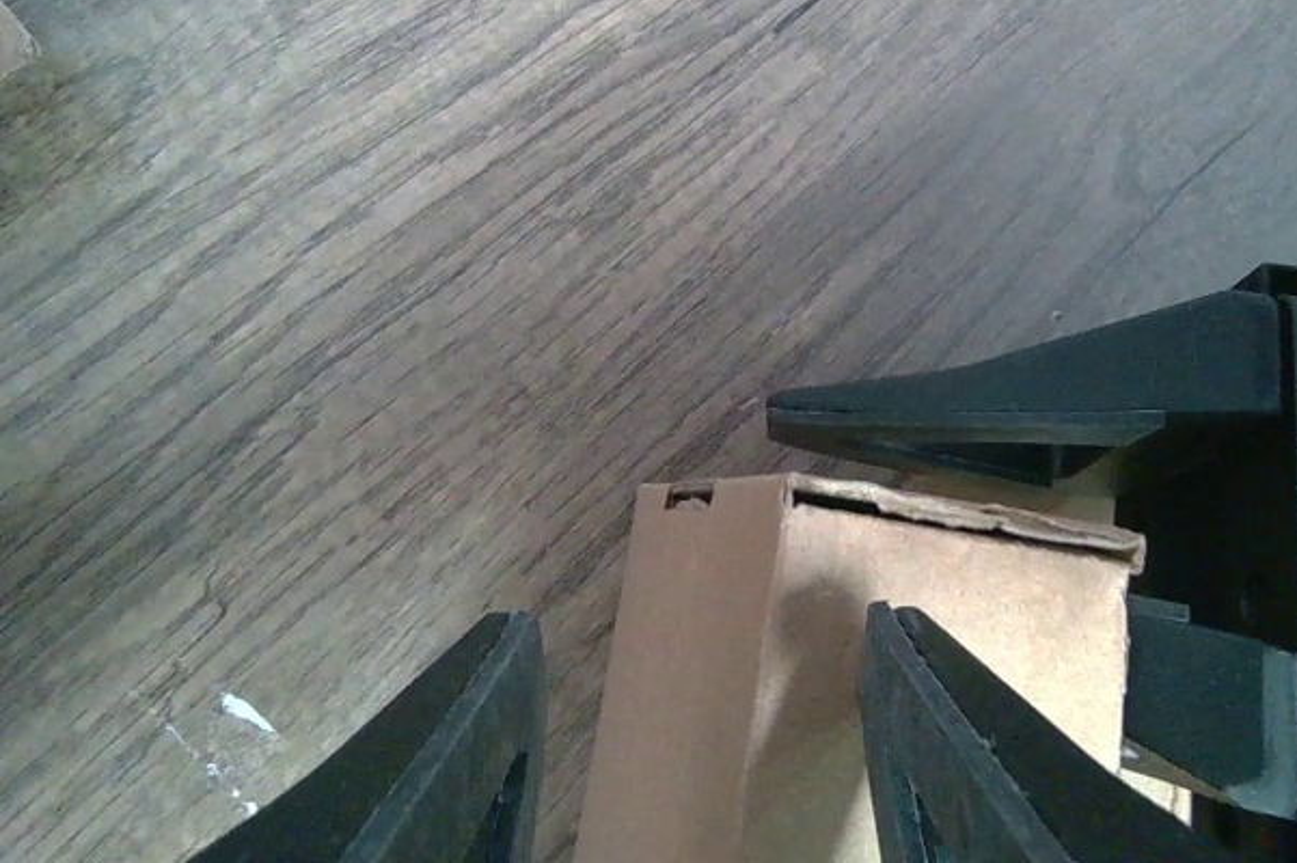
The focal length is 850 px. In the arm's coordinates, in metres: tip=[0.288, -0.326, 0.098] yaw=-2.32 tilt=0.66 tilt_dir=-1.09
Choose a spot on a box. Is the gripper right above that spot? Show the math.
Box: at (726, 760)
Going straight down, the gripper lands at: (604, 593)
Offset right in the image ≈ 0.004 m
Offset up in the image ≈ -0.014 m
Image right, in the arm's axes = (cos(yaw), sin(yaw)) = (cos(-2.32), sin(-2.32)) = (-0.681, -0.732)
Image up, in the arm's axes = (-sin(yaw), cos(yaw)) = (0.732, -0.681)
Move = offset right · image right + offset up · image up = 0.004 · (-0.681, -0.732) + (-0.014) · (0.732, -0.681) = (-0.013, 0.007) m
New position = tip + move = (0.288, -0.326) + (-0.013, 0.007) = (0.275, -0.319) m
Distance to move = √((-0.013)² + 0.007²) = 0.015 m
Lined up (within 0.02 m)? 0.015 < 0.02, so yes
